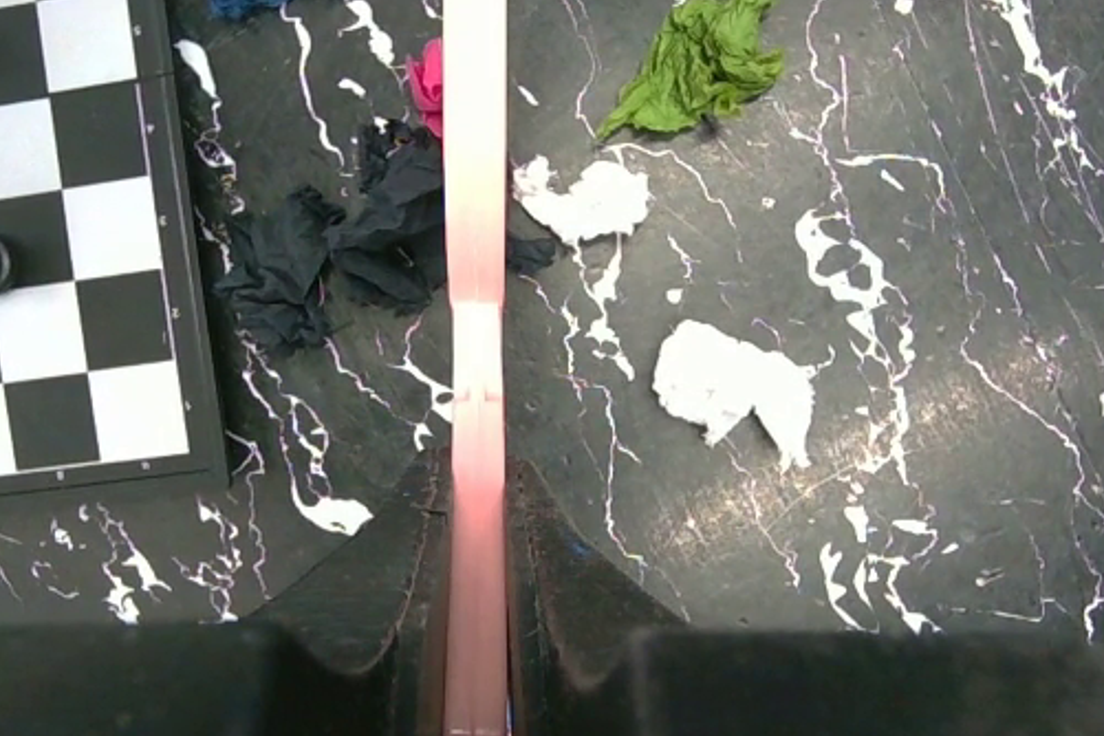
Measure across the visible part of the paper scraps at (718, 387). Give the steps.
Real span ≈ 6.2 cm
Endpoints: (656, 365), (810, 420)
Span in the image = √((810 - 656)² + (420 - 365)²) = 164 px
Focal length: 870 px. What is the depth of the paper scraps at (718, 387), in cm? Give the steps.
Distance = focal length · real span / span in the image = 870 · 6.2 / 164 = 32.9 cm
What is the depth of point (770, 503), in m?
0.331
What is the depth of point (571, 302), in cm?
33.5
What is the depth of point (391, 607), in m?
0.082
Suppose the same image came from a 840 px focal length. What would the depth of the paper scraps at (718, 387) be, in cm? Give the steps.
Distance = focal length · real span / span in the image = 840 · 6.2 / 164 = 31.8 cm
